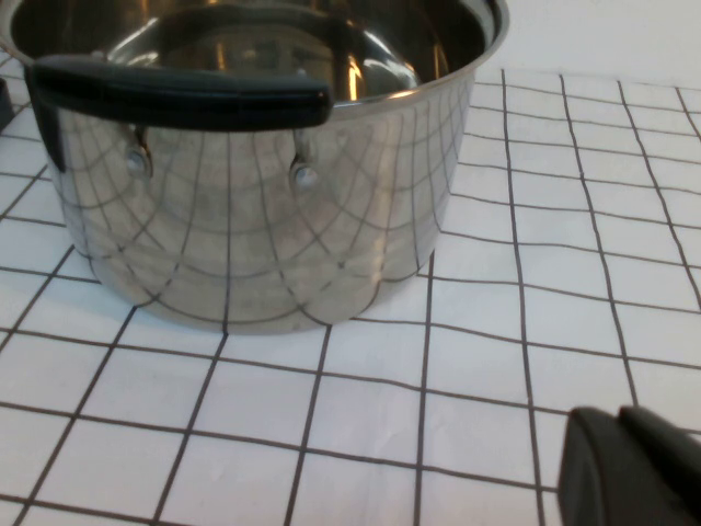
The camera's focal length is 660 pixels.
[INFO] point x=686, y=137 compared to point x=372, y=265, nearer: point x=372, y=265
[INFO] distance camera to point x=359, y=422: 28 centimetres
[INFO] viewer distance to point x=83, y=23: 34 centimetres
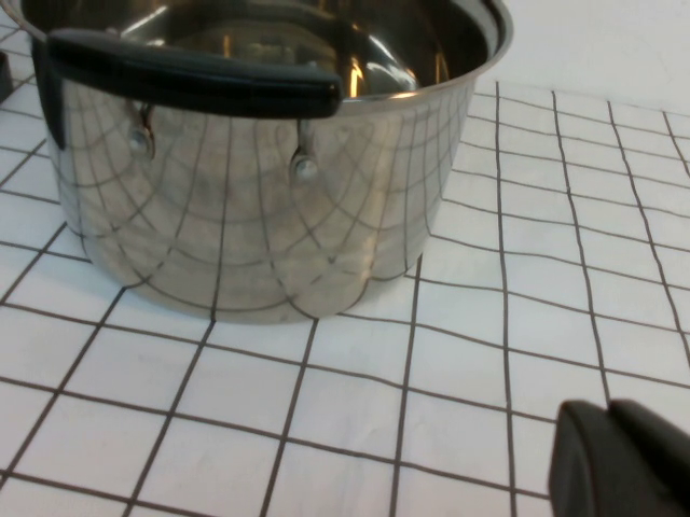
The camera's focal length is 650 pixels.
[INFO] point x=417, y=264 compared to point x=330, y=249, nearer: point x=330, y=249
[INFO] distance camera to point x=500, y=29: 30 centimetres
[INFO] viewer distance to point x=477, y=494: 27 centimetres
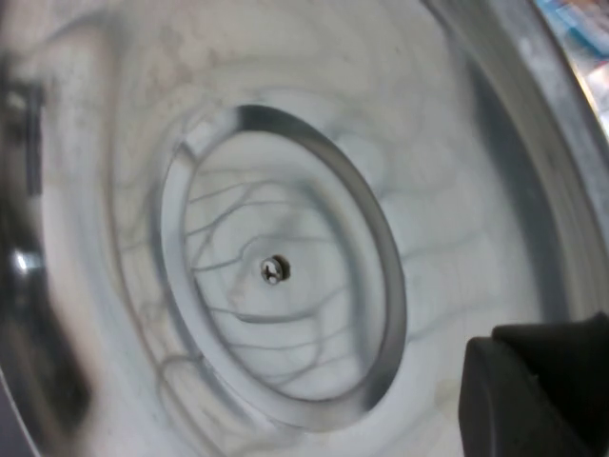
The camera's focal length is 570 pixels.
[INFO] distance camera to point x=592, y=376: 9 centimetres
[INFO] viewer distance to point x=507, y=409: 8 centimetres
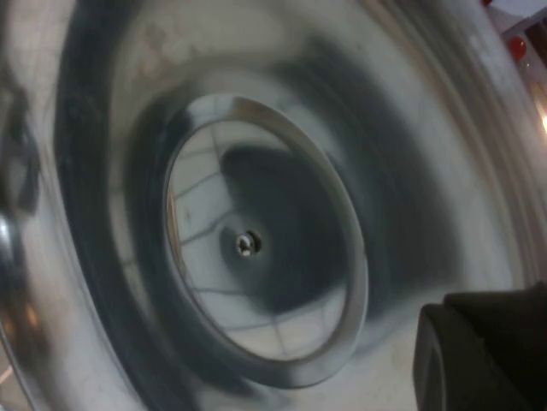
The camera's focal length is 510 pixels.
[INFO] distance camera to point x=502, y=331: 10 centimetres
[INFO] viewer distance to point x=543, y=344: 9 centimetres
